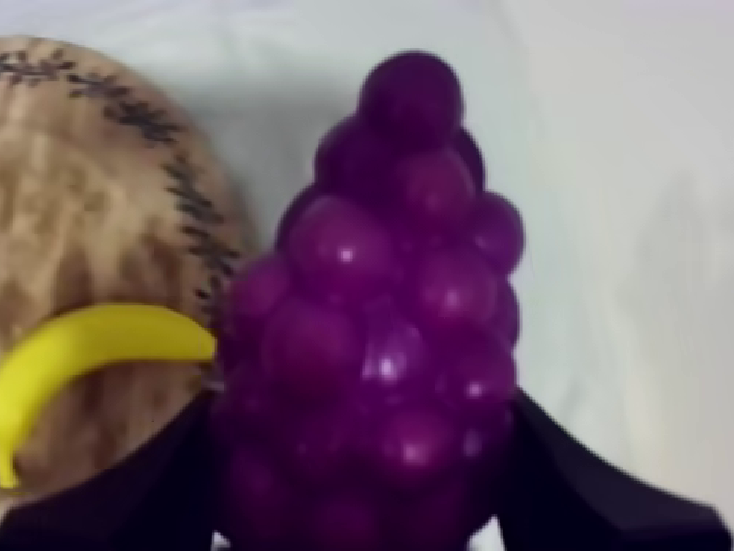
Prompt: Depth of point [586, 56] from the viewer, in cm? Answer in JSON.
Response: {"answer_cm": 35.2}

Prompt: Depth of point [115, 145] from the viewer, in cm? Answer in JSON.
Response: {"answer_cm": 28.5}

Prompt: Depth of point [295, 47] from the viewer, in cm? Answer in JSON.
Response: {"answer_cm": 32.6}

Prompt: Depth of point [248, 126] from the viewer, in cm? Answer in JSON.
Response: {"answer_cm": 31.7}

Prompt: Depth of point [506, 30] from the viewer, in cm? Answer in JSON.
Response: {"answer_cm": 38.1}

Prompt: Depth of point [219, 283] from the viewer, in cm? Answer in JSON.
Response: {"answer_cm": 30.2}

